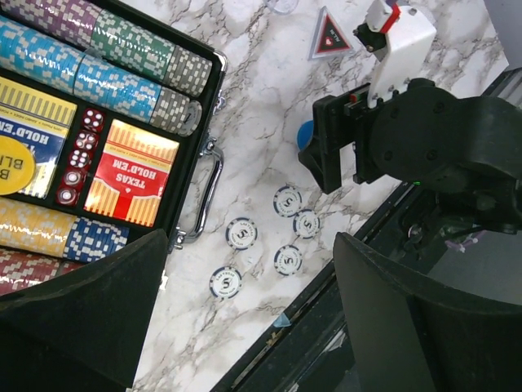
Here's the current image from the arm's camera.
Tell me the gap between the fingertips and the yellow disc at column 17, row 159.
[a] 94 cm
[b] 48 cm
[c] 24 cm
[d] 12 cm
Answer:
[c] 24 cm
